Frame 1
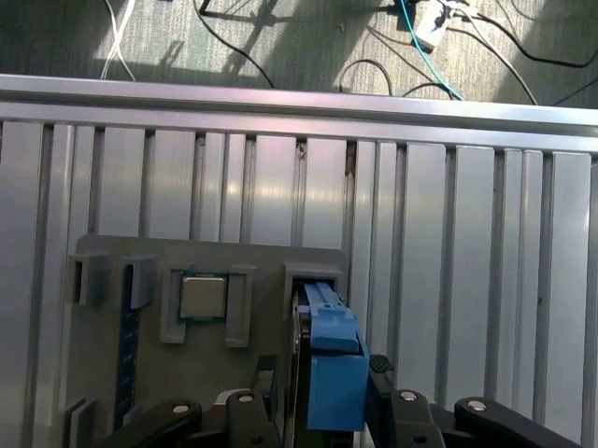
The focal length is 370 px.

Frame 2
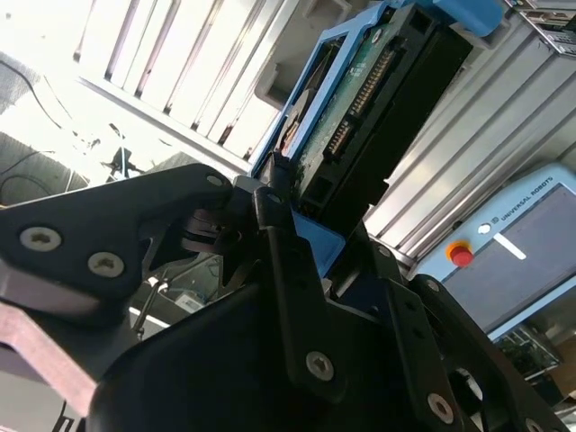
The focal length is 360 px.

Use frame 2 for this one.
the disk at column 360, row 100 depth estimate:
12.0 cm
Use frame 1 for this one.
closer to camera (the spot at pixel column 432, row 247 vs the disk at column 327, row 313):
the disk at column 327, row 313
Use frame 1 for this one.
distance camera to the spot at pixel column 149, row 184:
29.5 cm
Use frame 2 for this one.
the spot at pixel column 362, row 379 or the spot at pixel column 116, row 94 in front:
the spot at pixel column 362, row 379
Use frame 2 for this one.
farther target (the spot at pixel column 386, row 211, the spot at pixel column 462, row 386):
the spot at pixel column 386, row 211
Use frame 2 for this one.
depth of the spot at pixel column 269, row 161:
16.3 cm
